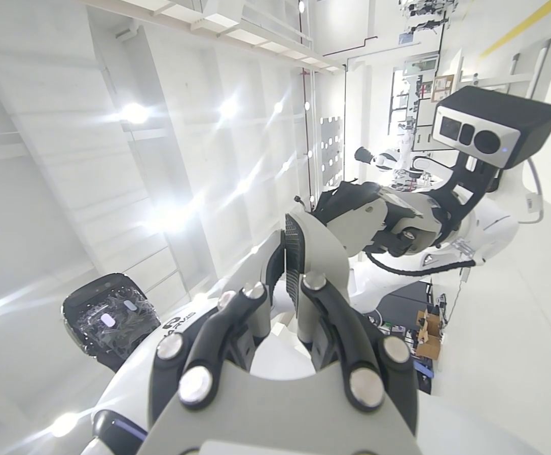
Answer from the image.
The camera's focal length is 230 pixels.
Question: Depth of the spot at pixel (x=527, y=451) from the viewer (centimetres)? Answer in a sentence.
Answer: The spot at pixel (x=527, y=451) appears at a camera distance of 25.7 cm.

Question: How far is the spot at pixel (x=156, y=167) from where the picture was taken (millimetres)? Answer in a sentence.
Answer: The estimated depth of the spot at pixel (x=156, y=167) from the camera is 4523 mm.

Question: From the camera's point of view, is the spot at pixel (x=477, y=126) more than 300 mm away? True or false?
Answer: False

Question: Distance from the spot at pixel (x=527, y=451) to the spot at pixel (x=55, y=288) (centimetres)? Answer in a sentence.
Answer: As the crow flies, the spot at pixel (x=55, y=288) to the spot at pixel (x=527, y=451) is 529.0 cm.

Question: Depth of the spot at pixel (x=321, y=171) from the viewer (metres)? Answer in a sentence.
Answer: From where the picture was taken, the spot at pixel (x=321, y=171) is about 7.843 m away.

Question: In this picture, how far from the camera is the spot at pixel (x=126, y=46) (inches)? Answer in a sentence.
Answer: From the viewpoint of this photo, the spot at pixel (x=126, y=46) is 160.6 in away.

